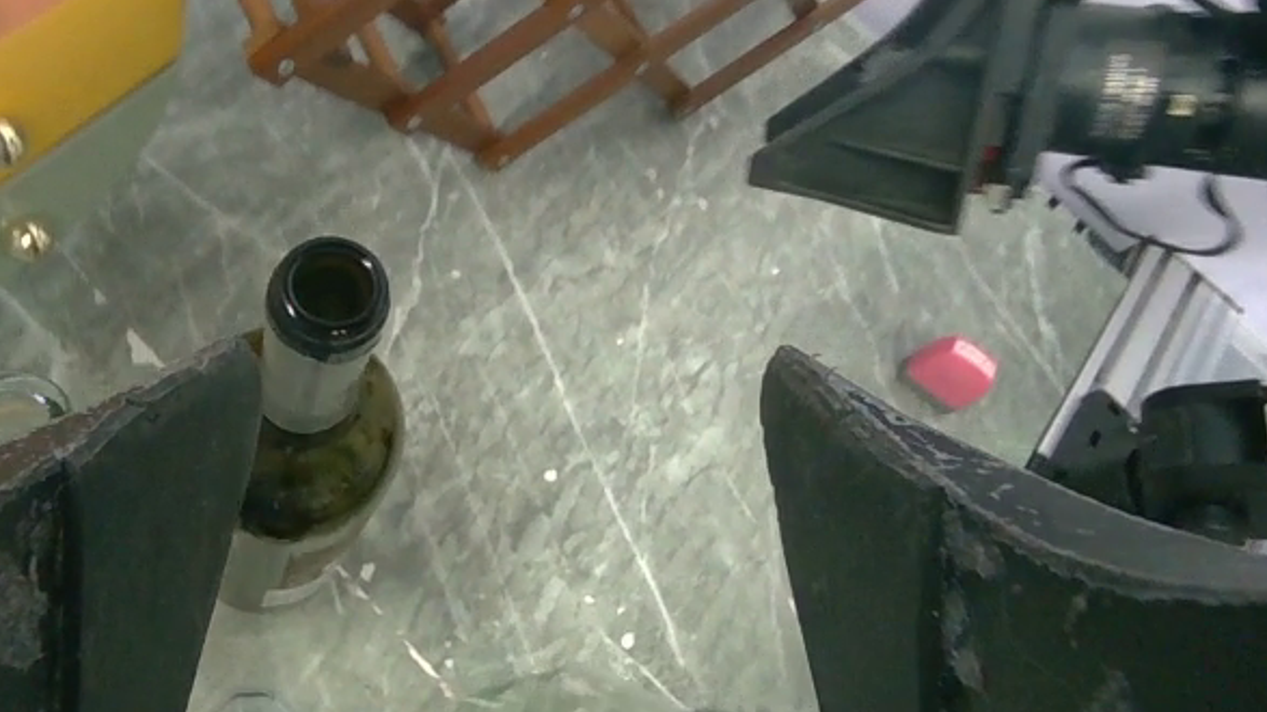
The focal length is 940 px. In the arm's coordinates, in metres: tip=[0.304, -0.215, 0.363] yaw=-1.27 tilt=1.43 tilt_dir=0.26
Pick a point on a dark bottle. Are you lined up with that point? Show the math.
Dark bottle: pixel (329, 445)
Spot straight below the gripper: (304, 643)
Gap right in the image ≈ -0.016 m (measured in the arm's xy plane; from this camera angle, the point appears right of the landing spot)
Gap up in the image ≈ 0.031 m
Image right, in the arm's axes = (cos(yaw), sin(yaw)) = (cos(-1.27), sin(-1.27)) = (0.296, -0.955)
Image up, in the arm's axes = (-sin(yaw), cos(yaw)) = (0.955, 0.296)
Move = gap right * image right + gap up * image up = -0.016 * (0.296, -0.955) + 0.031 * (0.955, 0.296) = (0.025, 0.024) m
New position = tip + move = (0.304, -0.215) + (0.025, 0.024) = (0.329, -0.191) m
Length of the move = sqrt(0.025^2 + 0.024^2) = 0.035 m
Lined up (within 0.02 m)? 0.035 >= 0.02, so no
